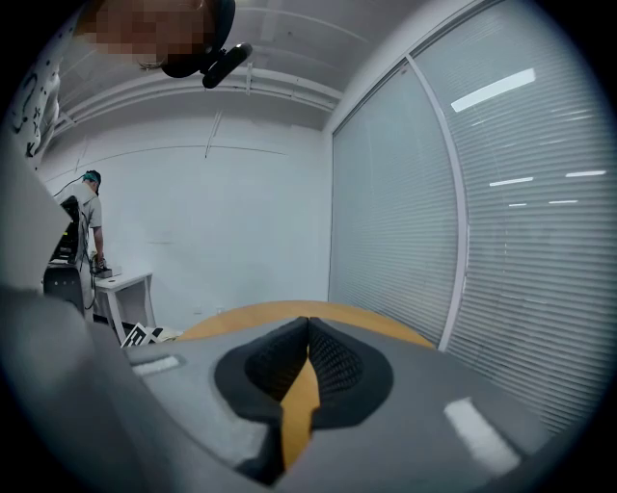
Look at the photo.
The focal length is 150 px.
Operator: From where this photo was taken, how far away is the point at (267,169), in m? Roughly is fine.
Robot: approx. 1.47 m
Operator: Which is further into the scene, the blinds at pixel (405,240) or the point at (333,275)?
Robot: the point at (333,275)
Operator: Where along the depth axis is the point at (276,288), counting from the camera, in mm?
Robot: approx. 1528 mm
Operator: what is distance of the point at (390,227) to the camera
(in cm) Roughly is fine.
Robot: approx. 77 cm
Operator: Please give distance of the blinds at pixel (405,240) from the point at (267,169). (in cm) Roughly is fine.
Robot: approx. 150 cm
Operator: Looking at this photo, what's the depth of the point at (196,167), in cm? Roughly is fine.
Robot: approx. 121 cm
